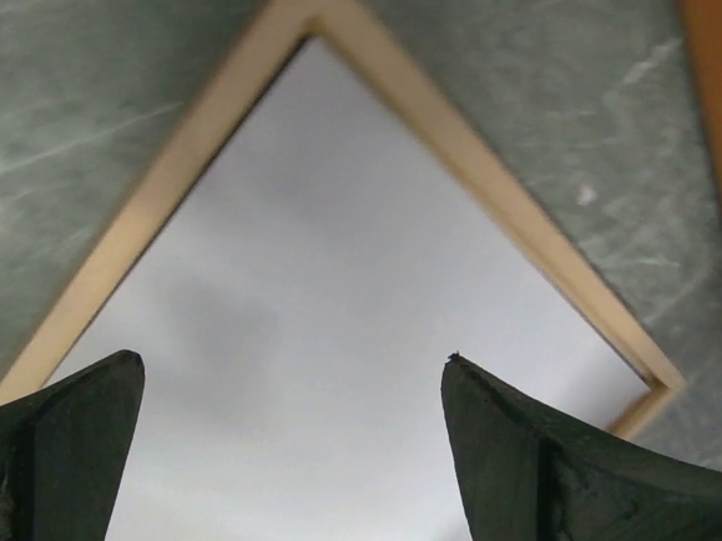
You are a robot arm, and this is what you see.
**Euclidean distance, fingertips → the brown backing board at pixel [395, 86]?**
15.2 cm

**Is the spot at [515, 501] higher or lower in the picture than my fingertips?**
lower

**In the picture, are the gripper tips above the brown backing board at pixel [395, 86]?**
no

